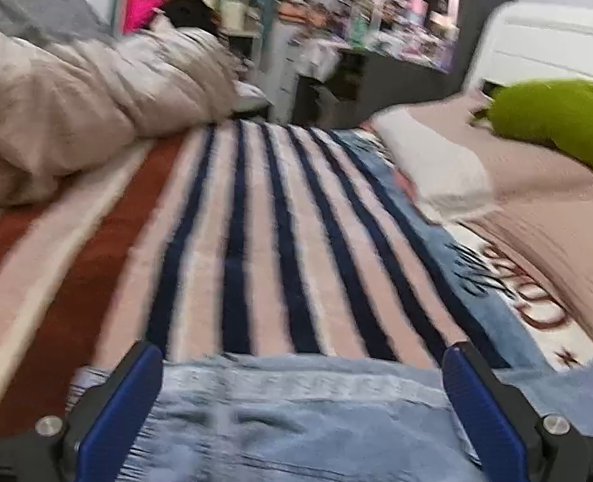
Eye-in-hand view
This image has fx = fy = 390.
What depth would a depth sensor at the camera report for the striped blanket located at (242, 224)? Don't use digits.
Fifty-four centimetres
How far from the camera would you say the surface at (272, 81) is? Don't use digits.
Two hundred sixty-five centimetres
How far do you reckon the striped blanket located at (242, 224) is from the surface at (368, 381)? Don't use digits.
Thirty-two centimetres
what is distance between the surface at (422, 212) and the surface at (560, 214)
Don't use digits.
Twenty-six centimetres
